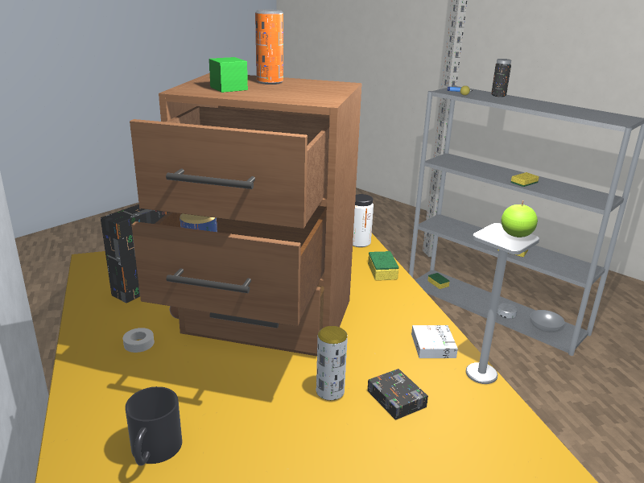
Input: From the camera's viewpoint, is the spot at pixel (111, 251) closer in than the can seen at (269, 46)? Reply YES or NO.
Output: NO.
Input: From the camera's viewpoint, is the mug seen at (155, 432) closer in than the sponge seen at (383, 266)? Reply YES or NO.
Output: YES.
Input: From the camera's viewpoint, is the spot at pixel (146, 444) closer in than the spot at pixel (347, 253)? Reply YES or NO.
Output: YES.
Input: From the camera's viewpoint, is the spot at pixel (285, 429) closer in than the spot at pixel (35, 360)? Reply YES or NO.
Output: YES.
